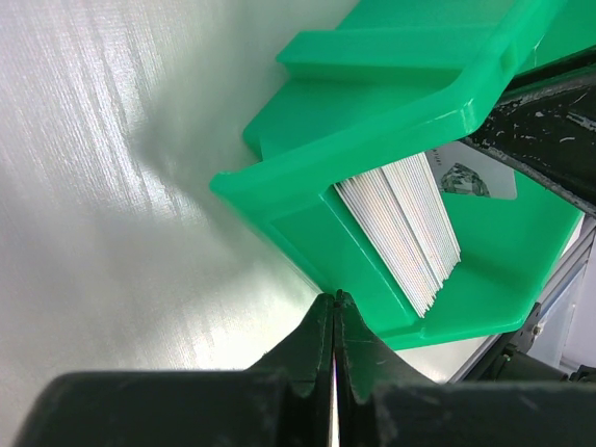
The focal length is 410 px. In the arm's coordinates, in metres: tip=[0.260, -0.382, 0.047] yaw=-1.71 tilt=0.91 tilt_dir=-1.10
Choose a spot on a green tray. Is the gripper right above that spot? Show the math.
Green tray: at (406, 78)
Going straight down, the gripper lands at: (279, 275)
Error right in the image ≈ 0.001 m
Error up in the image ≈ 0.076 m
Image right, in the arm's axes = (cos(yaw), sin(yaw)) = (cos(-1.71), sin(-1.71)) = (-0.139, -0.990)
Image up, in the arm's axes = (-sin(yaw), cos(yaw)) = (0.990, -0.139)
Move = error right * image right + error up * image up = 0.001 * (-0.139, -0.990) + 0.076 * (0.990, -0.139) = (0.075, -0.012) m
Goal = tip + move = (0.260, -0.382) + (0.075, -0.012) = (0.335, -0.394) m
Distance to move = sqrt(0.075^2 + (-0.012)^2) = 0.076 m
Lined up (within 0.02 m)? 0.076 >= 0.02, so no
